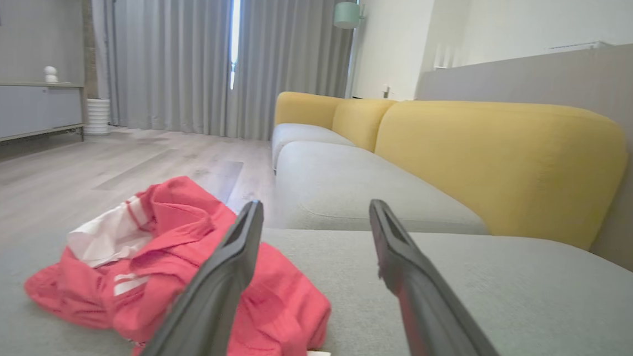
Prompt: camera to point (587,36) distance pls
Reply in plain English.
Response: Depth: 3.6 ft.

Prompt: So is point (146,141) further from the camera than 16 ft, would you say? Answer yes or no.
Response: No

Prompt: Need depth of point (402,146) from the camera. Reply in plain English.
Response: I'd estimate 4.6 ft.

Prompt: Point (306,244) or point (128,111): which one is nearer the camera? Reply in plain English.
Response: Point (306,244) is nearer the lens.

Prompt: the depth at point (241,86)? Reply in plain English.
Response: I'd estimate 11.4 ft.

